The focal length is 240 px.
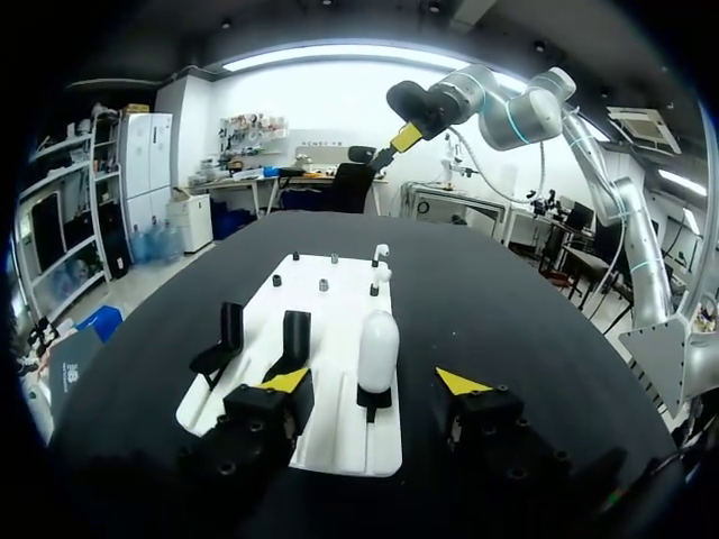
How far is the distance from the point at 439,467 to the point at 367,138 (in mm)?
3178

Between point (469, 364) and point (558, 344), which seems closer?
point (469, 364)

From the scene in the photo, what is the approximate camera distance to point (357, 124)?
2.528m

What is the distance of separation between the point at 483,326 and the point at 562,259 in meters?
3.710

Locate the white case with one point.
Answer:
(376, 346)

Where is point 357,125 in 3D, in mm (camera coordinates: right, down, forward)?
(-236, -2011, 2535)

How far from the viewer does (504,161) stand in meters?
2.615

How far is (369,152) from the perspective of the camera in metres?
1.833

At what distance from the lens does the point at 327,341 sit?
0.202 m

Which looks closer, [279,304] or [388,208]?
[279,304]

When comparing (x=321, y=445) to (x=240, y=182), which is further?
(x=240, y=182)

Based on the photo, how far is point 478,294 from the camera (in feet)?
1.070

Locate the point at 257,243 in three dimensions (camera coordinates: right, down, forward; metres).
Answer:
(-0.233, -0.079, 0.422)

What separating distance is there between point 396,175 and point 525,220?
1.979m

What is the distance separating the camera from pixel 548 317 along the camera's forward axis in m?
0.287

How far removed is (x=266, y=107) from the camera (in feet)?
7.696

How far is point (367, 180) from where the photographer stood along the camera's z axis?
6.456 ft

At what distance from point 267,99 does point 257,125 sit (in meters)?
0.416
